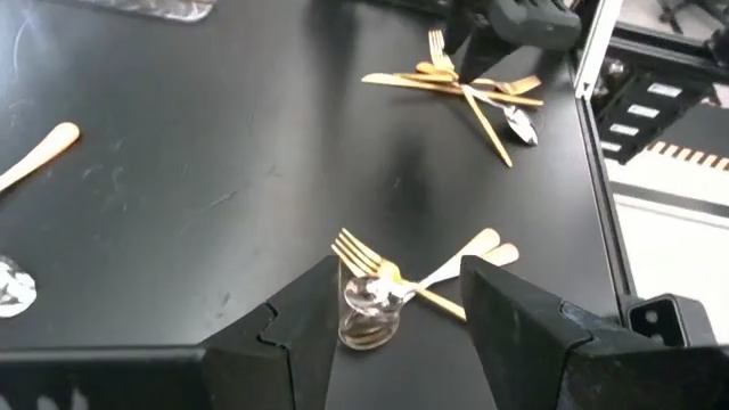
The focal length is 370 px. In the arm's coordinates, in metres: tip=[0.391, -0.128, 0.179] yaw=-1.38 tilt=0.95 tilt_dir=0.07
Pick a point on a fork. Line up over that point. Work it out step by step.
Fork: pixel (360, 257)
Where the gripper would land: (340, 377)
Error right in the picture: about 0.012 m
Error up in the picture: about 0.090 m
Picture right, in the arm's axes = (cos(yaw), sin(yaw)) = (cos(-1.38), sin(-1.38)) = (0.190, -0.982)
Picture up, in the arm's axes = (-sin(yaw), cos(yaw)) = (0.982, 0.190)
Move = error right * picture right + error up * picture up = 0.012 * (0.190, -0.982) + 0.090 * (0.982, 0.190) = (0.091, 0.005) m
Target = tip + move = (0.391, -0.128) + (0.091, 0.005) = (0.482, -0.123) m
Length of the move = sqrt(0.091^2 + 0.005^2) = 0.091 m
Lined up before the move (within 0.02 m)? 0.091 >= 0.02, so no
